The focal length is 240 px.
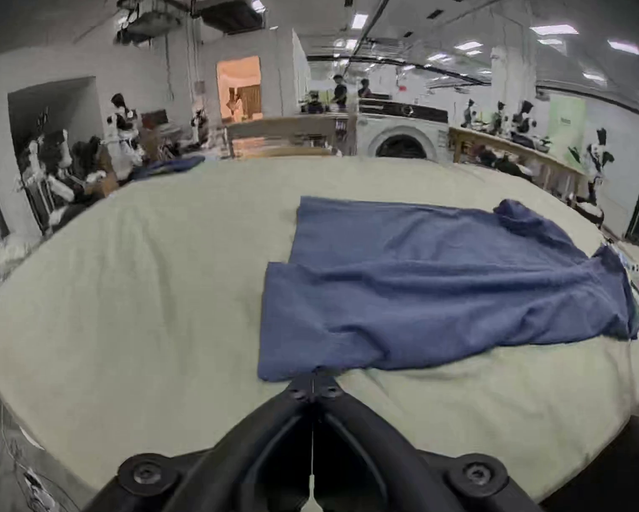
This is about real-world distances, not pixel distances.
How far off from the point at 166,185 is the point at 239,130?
3.014 ft

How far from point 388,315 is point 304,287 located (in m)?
0.095

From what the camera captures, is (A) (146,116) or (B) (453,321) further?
(A) (146,116)

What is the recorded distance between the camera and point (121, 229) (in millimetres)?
401

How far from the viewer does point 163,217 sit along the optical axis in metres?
0.438

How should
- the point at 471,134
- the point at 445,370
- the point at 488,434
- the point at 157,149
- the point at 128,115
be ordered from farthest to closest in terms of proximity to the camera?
the point at 157,149, the point at 128,115, the point at 471,134, the point at 445,370, the point at 488,434

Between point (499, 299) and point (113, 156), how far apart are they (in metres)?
5.174

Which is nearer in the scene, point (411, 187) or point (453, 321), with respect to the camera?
point (453, 321)

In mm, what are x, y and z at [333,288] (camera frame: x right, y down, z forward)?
(15, 36, 263)

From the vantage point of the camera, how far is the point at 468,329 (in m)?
0.208

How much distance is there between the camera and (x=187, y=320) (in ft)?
0.726

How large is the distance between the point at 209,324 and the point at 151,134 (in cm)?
537.8

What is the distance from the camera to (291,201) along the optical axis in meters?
0.481

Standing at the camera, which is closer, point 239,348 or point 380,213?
point 239,348

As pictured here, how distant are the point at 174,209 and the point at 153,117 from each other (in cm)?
525.0

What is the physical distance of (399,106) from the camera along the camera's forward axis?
1.180 meters

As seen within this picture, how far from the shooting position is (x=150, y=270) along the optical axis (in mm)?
288

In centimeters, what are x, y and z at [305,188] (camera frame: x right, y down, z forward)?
(-3.3, -16.3, 56.0)

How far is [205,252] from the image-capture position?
1.069ft

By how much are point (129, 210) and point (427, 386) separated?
71.0 centimetres

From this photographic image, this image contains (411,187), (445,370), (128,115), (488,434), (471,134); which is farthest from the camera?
(128,115)

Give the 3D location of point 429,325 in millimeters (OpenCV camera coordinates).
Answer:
(109, 67, 215)

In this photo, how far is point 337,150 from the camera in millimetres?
1641
